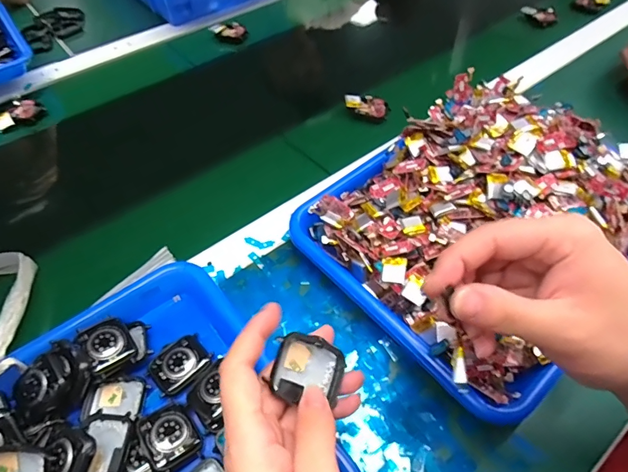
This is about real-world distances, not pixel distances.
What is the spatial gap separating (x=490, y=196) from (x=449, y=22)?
1.028 meters

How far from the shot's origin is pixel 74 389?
30.2 centimetres

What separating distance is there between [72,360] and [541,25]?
30.13 inches

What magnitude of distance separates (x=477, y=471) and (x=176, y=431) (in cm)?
21.5

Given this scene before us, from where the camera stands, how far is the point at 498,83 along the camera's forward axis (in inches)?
19.35

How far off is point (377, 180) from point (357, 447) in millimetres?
234

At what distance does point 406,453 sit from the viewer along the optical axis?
11.99 inches

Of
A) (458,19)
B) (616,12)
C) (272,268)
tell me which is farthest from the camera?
(458,19)

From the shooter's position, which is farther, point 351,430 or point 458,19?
point 458,19

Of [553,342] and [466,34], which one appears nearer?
[553,342]

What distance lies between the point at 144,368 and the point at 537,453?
300 mm

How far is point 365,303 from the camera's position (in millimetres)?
343

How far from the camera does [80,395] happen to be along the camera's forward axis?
0.308 metres

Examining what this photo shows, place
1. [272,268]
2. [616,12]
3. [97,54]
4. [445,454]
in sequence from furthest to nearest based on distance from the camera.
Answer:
[616,12] > [97,54] > [272,268] > [445,454]

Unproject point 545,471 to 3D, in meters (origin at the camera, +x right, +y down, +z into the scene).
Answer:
(0.164, 0.166, 0.297)

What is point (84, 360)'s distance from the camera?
309mm

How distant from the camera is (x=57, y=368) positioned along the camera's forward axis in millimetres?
301

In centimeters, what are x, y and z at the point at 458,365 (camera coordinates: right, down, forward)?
(8.2, 7.3, 23.7)

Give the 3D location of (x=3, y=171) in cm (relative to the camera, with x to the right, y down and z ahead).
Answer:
(-64.2, -13.4, 86.8)

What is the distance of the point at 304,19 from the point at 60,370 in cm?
121.1

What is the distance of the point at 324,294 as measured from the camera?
383 millimetres

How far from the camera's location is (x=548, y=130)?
14.95 inches
